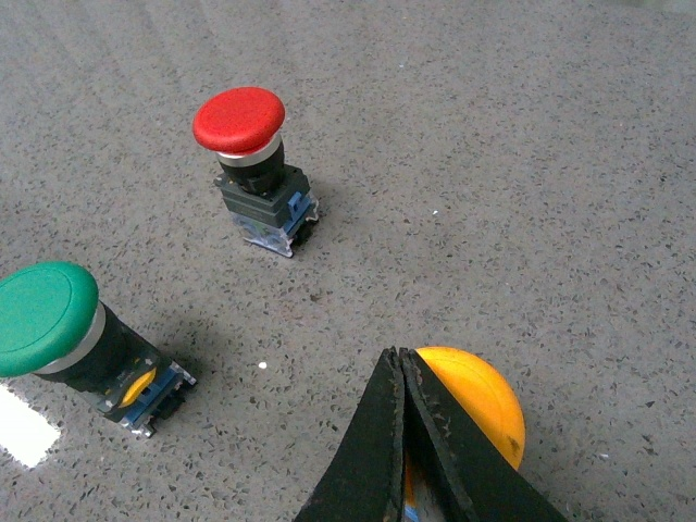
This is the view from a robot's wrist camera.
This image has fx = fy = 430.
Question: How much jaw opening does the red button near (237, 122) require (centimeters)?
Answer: 3.5

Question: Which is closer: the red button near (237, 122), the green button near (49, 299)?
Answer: green button

